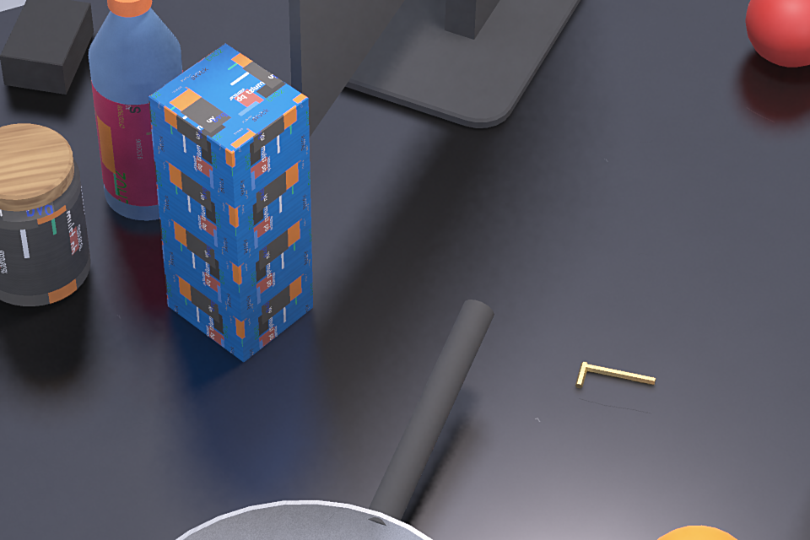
the depth at the hex key at (610, 373), in m? A rough figure will do. Answer in JSON. -> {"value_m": 1.6}
Along the viewing direction, how far away is the spot at pixel (118, 521), in m? A rough figure will do. Answer in JSON. -> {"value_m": 1.5}
Let me know the depth of the spot at pixel (302, 168). Give it in m. A rough figure will do. Answer in JSON. -> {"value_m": 1.5}
